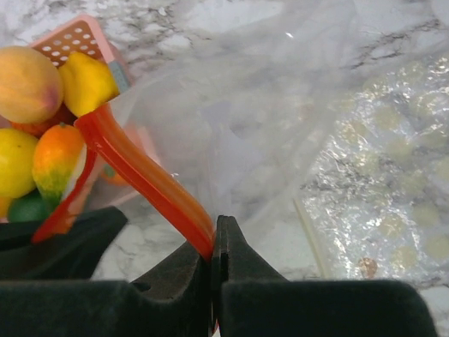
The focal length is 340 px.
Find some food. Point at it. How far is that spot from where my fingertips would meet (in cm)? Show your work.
Where the fingertips would meet: pixel (217, 220), depth ≈ 14.9 cm
Food: pixel (20, 82), depth ≈ 33.6 cm
Ahead = object depth - fingertip depth = 33.6 - 14.9 = 18.7 cm
Right of the fingertips ≈ -20.7 cm
Down from the fingertips ≈ -11.5 cm
Distance = √(ahead² + right² + down²) = √(18.7² + (-20.7)² + (-11.5)²) = 30.2 cm
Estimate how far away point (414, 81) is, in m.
0.399
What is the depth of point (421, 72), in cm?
39.8
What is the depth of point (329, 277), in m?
0.420
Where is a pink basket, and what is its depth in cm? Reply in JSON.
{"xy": [81, 35], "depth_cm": 39.3}
